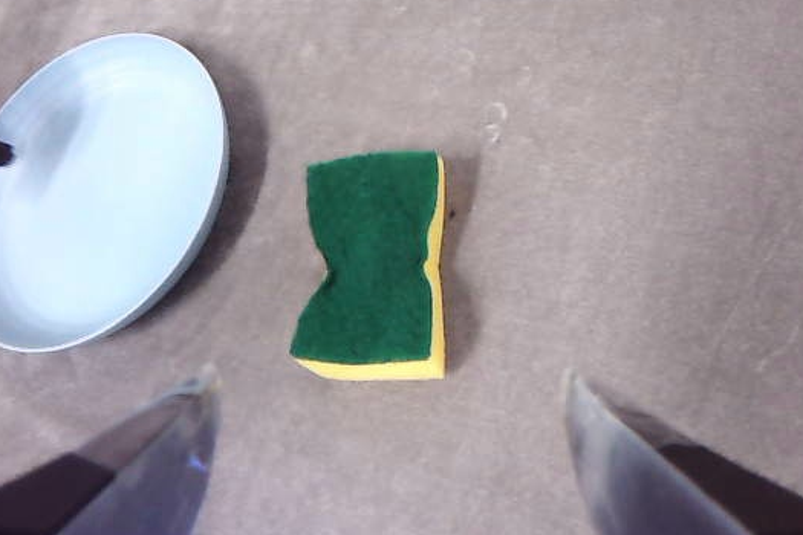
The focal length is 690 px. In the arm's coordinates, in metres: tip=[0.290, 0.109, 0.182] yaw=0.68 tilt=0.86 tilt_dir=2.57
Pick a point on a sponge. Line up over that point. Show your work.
Sponge: pixel (370, 326)
Where the gripper would land: (532, 489)
Offset right in the image: about -0.059 m
Offset up in the image: about 0.063 m
Image right, in the arm's axes = (cos(yaw), sin(yaw)) = (cos(0.68), sin(0.68)) = (0.778, 0.629)
Image up, in the arm's axes = (-sin(yaw), cos(yaw)) = (-0.629, 0.778)
Move = offset right * image right + offset up * image up = -0.059 * (0.778, 0.629) + 0.063 * (-0.629, 0.778) = (-0.086, 0.012) m
Goal = tip + move = (0.290, 0.109) + (-0.086, 0.012) = (0.204, 0.121) m
Distance to move = sqrt((-0.086)^2 + 0.012^2) = 0.087 m
Lined up before the move (within 0.02 m)? 0.087 >= 0.02, so no
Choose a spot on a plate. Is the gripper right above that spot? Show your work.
Plate: pixel (71, 236)
Where the gripper would land: (532, 489)
Offset right in the image: about -0.262 m
Offset up in the image: about 0.149 m
Image right, in the arm's axes = (cos(yaw), sin(yaw)) = (cos(0.68), sin(0.68)) = (0.778, 0.629)
Image up, in the arm's axes = (-sin(yaw), cos(yaw)) = (-0.629, 0.778)
Move = offset right * image right + offset up * image up = -0.262 * (0.778, 0.629) + 0.149 * (-0.629, 0.778) = (-0.298, -0.049) m
Goal = tip + move = (0.290, 0.109) + (-0.298, -0.049) = (-0.008, 0.060) m
Distance to move = sqrt((-0.298)^2 + (-0.049)^2) = 0.302 m
Lined up (within 0.02 m)? 0.302 >= 0.02, so no
